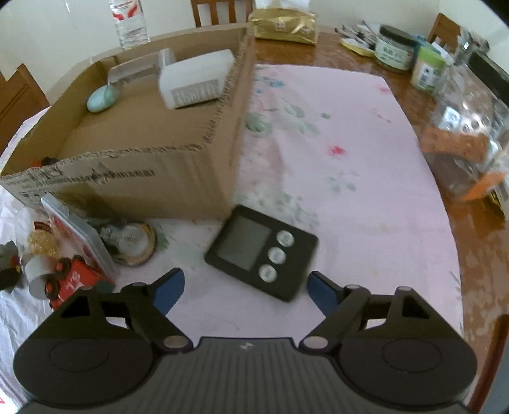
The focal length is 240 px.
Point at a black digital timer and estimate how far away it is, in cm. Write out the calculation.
Pixel: (261, 254)
Edges: (246, 284), (278, 220)
Apparent size = √((278 − 246)² + (284 − 220)²) = 72 px
True size ≈ 5.1 cm
Distance from the camera = focal length × true size ÷ apparent size = 240 × 5.1 ÷ 72 = 17.0 cm
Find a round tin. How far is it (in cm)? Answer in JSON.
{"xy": [133, 245], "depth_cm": 16.9}
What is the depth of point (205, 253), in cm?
17.2
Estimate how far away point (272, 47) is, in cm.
34.4
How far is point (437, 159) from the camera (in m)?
0.19
